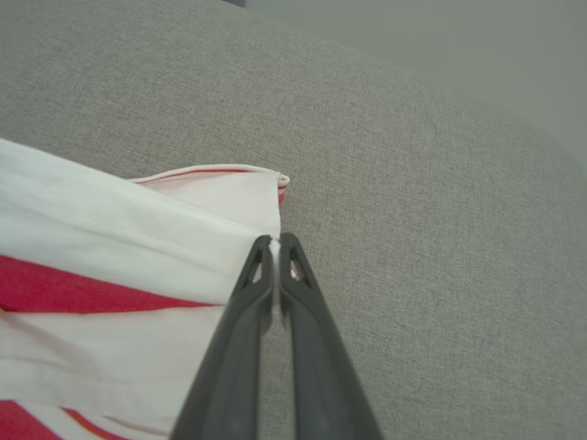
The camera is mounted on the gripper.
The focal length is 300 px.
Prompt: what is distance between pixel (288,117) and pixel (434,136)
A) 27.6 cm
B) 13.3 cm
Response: B) 13.3 cm

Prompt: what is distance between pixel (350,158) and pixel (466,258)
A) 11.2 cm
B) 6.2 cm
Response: A) 11.2 cm

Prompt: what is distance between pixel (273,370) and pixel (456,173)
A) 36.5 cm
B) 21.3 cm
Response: B) 21.3 cm

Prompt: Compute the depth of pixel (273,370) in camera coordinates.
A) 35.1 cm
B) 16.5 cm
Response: B) 16.5 cm

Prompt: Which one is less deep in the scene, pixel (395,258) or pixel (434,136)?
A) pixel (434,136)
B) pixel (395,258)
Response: B) pixel (395,258)

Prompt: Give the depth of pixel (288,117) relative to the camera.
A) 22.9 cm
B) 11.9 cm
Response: A) 22.9 cm

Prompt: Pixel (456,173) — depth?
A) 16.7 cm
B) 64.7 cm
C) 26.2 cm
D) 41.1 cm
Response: C) 26.2 cm

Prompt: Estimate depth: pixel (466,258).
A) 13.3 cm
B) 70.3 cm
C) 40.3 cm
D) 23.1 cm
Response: D) 23.1 cm

